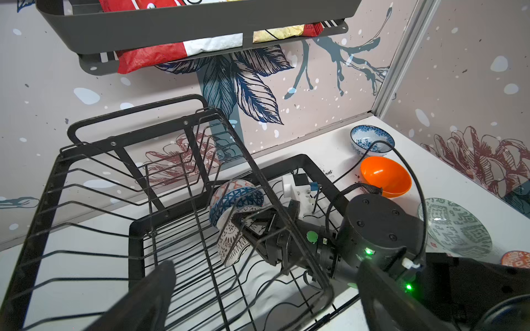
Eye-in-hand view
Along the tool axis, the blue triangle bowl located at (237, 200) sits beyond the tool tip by 21.0 centimeters.
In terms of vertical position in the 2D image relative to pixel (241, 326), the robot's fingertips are further up.
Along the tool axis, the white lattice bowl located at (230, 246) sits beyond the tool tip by 14.6 centimeters.
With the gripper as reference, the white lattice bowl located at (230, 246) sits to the left.
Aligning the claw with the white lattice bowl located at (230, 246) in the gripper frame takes 5.4 centimeters left and 15.9 centimeters down.
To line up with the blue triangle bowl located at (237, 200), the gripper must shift left.
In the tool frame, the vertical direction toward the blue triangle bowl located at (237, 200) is down.
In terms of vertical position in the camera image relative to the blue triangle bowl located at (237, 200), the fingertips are further down.
